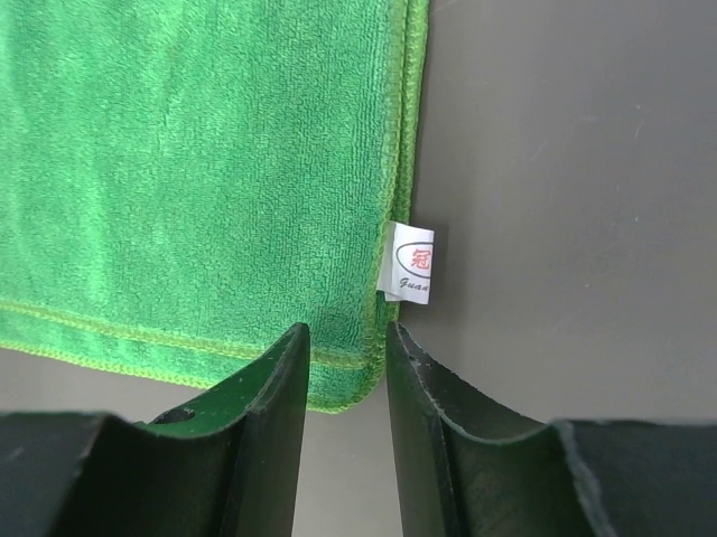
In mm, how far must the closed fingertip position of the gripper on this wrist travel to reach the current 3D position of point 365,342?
9

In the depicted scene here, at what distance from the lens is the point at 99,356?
0.19 metres

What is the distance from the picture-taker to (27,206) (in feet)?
0.59

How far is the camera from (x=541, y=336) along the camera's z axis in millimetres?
143

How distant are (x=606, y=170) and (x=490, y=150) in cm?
3.4

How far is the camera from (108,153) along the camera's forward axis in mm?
166

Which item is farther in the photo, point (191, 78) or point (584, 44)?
point (191, 78)

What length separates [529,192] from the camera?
13.5 centimetres

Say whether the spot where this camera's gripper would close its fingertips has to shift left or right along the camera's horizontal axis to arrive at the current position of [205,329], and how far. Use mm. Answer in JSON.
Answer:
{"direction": "left", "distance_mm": 56}

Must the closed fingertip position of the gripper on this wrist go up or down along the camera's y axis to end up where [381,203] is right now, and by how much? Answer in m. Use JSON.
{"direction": "up", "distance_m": 0.043}

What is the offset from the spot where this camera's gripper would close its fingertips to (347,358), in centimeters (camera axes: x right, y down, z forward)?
(0.0, 1.1, 0.8)

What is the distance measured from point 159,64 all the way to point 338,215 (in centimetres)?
8.3

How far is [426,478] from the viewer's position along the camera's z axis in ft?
0.23

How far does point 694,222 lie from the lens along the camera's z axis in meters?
0.13

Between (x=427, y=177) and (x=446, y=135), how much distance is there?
0.01 m

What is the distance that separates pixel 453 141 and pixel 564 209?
40mm

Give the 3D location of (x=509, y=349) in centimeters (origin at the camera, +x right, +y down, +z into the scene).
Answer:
(5.0, 2.6, 14.6)

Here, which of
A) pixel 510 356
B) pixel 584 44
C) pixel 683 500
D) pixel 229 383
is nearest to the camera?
pixel 683 500

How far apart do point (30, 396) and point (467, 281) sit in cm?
21.0

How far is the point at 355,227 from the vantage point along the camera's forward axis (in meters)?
0.15

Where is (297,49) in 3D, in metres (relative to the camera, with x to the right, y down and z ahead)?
(-0.020, -0.072, 0.141)

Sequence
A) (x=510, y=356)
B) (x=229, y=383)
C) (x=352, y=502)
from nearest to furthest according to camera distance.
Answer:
(x=229, y=383) < (x=510, y=356) < (x=352, y=502)

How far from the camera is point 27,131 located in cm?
17.3

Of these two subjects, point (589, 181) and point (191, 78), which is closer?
point (589, 181)

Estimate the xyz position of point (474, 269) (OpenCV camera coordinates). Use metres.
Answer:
(0.038, -0.001, 0.144)

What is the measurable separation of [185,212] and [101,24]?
0.239 ft

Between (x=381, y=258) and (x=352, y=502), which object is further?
(x=352, y=502)
